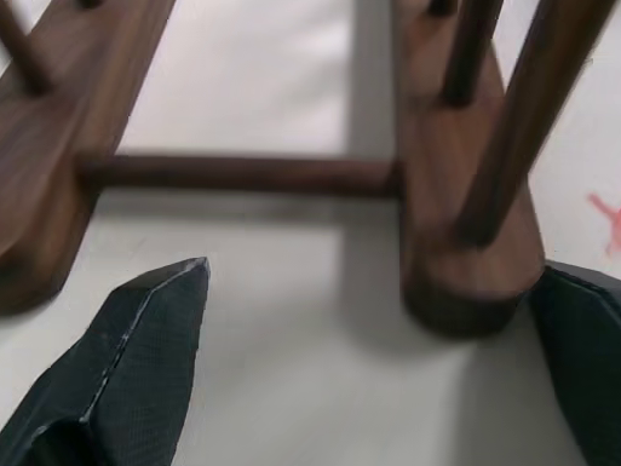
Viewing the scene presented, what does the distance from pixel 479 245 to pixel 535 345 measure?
2.6 cm

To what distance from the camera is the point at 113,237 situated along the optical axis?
0.11 meters

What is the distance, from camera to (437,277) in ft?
0.27

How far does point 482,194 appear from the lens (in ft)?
0.25

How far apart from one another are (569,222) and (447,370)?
4.6cm

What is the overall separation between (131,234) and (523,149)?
0.08 m

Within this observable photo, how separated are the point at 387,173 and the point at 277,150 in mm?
29

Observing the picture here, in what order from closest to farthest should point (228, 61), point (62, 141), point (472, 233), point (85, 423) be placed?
1. point (85, 423)
2. point (472, 233)
3. point (62, 141)
4. point (228, 61)

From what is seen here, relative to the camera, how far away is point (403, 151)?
0.333 feet

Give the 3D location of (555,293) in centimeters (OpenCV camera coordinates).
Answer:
(4.5, 1.1, 8.7)

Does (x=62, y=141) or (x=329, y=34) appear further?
(x=329, y=34)

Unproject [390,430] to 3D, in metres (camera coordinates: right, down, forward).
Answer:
(0.014, 0.035, 0.084)

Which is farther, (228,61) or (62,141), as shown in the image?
(228,61)

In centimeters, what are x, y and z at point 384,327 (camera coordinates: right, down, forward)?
(1.5, 1.9, 9.7)

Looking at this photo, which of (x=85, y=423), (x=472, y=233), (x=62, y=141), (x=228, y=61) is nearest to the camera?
(x=85, y=423)

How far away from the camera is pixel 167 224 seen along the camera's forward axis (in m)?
0.11

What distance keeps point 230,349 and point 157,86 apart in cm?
8.5

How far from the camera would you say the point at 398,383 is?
0.295ft

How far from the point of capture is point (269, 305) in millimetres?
98

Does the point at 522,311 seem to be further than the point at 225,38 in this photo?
No

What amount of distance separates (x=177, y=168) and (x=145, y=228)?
0.051 feet

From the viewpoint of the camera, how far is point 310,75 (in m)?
0.14

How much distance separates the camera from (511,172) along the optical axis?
0.07m
